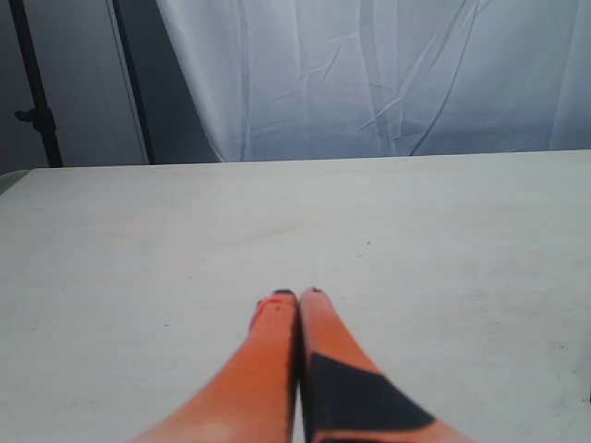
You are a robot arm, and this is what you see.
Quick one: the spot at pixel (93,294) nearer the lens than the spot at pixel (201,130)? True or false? true
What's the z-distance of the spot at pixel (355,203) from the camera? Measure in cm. Roughly 56.4 cm from the viewpoint.
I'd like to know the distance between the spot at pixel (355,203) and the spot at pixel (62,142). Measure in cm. Just about 79.0 cm.
